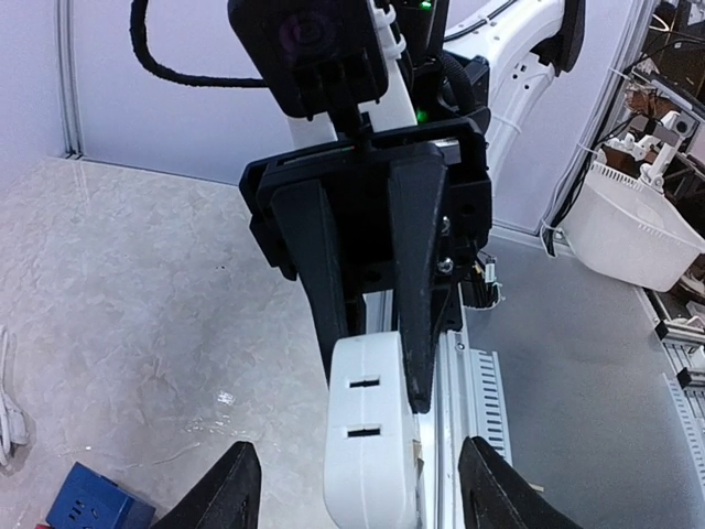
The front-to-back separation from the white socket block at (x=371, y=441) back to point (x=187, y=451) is 23.4 centimetres.
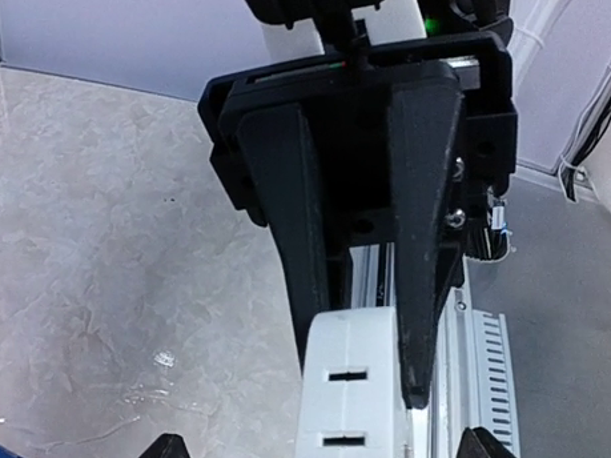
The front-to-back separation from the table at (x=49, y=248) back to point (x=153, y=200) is 7.6 centimetres.
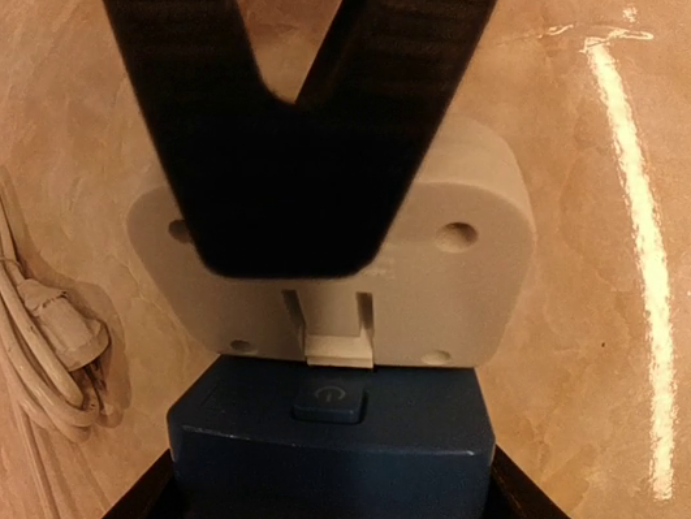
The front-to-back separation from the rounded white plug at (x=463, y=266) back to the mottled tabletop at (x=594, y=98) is 7.0 centimetres.
